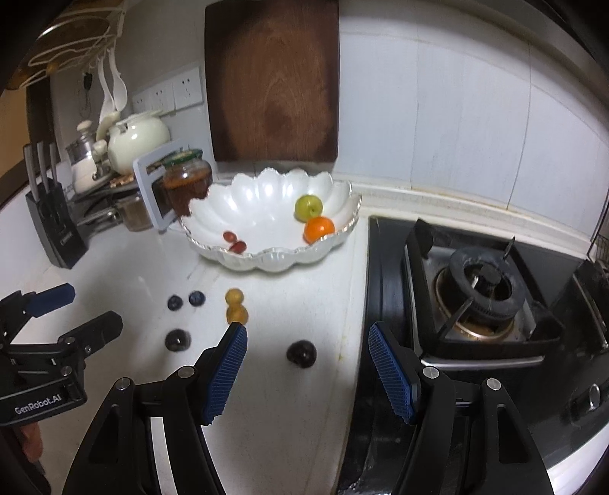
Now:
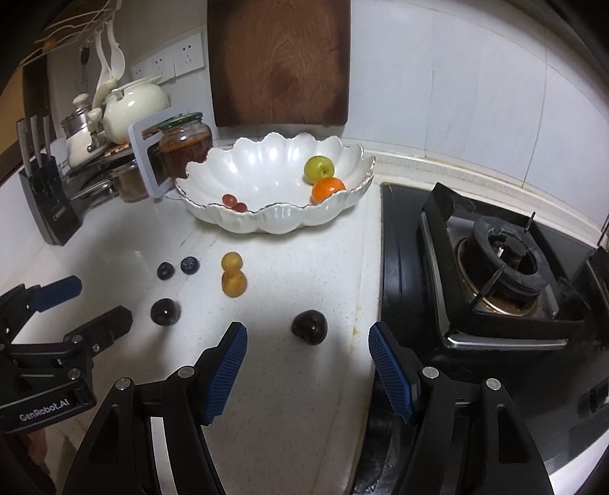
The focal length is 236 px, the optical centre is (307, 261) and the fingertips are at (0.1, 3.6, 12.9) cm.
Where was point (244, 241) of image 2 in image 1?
[244, 277]
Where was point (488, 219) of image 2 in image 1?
[466, 249]
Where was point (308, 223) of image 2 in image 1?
[301, 261]
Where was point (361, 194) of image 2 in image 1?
[348, 233]
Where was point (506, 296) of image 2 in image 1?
[479, 321]
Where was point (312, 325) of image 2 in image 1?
[303, 353]
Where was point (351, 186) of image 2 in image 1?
[340, 223]
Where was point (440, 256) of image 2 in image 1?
[417, 289]
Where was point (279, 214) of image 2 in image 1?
[275, 258]
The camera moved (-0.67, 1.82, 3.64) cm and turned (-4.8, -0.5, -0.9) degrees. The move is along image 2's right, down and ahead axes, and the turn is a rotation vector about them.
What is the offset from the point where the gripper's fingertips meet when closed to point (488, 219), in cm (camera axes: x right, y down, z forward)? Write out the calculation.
Match in image 1: (466, 249)
Lens distortion: too large to triangulate
Depth by eye ≈ 22.7 cm
Right of the camera ≈ 22.8 cm
Down from the camera ≈ -5.4 cm
From the fingertips = (right, down, depth) - fingertips = (22.8, -5.4, 22.7) - (0.1, 3.6, 12.9) = (22.7, -9.0, 9.8) cm
Between the fingers? no
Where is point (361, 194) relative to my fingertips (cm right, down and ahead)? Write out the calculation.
Match in image 1: (348, 233)
Lens distortion: too large to triangulate
Depth by eye ≈ 26.9 cm
Right of the camera ≈ 6.5 cm
Down from the camera ≈ -8.1 cm
From the fingertips = (right, down, depth) - fingertips = (6.5, -8.1, 26.9) - (0.1, 3.6, 12.9) = (6.4, -11.7, 14.0) cm
Between the fingers? no
